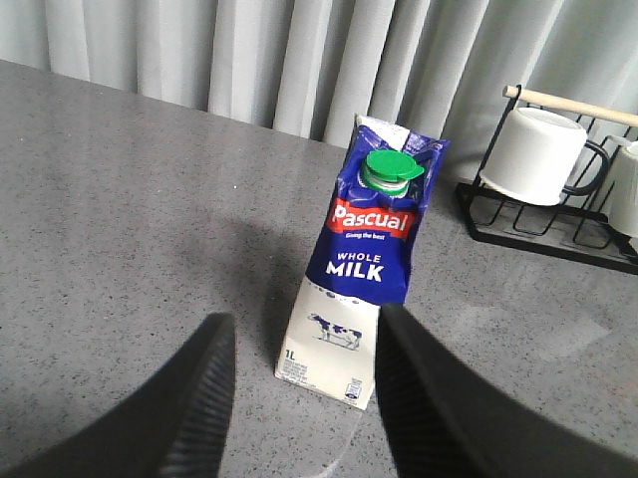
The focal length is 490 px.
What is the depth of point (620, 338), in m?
0.51
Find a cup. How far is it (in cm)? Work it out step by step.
Position in the image: (539, 143)
Endpoints: (529, 203), (568, 119)
Span in the image = sqrt((568 - 529)**2 + (203 - 119)**2) = 93 px
Actual span ~ 10.0 cm
Distance = focal length * actual span / span in the image = 490 * 10.0 / 93 = 52.7 cm
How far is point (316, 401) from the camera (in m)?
0.37
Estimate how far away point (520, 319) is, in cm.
50.3
